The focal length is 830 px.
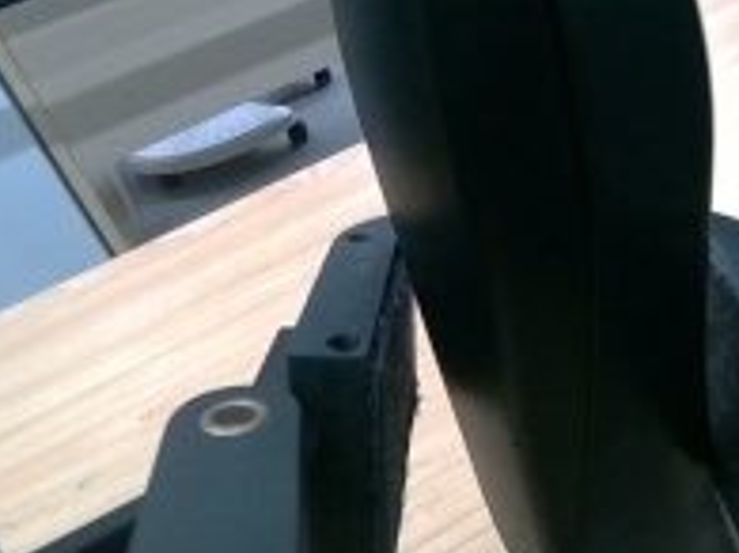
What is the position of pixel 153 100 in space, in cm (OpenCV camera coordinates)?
(-38.4, -31.9, 151.9)

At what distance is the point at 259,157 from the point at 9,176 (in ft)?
2.397

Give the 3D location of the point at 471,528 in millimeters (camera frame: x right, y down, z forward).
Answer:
(39, 95, 312)

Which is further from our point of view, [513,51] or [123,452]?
[123,452]

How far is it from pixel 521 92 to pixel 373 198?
47.0 cm

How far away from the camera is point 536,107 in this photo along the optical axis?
0.200 ft

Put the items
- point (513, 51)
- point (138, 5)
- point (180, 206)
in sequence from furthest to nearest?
point (180, 206) → point (138, 5) → point (513, 51)

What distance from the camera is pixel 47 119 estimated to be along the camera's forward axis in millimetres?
1443

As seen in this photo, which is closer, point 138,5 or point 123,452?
point 123,452

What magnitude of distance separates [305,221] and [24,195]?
1056 millimetres

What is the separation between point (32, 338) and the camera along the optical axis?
1.748 ft

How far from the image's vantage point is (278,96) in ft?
7.539

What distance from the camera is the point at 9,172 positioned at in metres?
1.421

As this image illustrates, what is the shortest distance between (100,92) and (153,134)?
0.400 feet

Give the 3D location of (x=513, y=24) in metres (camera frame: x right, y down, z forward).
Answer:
(0.011, -0.018, 0.059)

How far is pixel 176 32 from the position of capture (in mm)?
1476

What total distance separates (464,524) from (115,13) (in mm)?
1310

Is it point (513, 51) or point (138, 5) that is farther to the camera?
point (138, 5)

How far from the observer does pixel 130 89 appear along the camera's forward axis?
58.63 inches

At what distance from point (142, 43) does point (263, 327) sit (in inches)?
44.91

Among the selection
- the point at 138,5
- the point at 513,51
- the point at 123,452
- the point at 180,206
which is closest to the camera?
the point at 513,51

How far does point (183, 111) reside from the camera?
1.555 m

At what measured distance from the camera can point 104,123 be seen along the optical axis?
1.493m
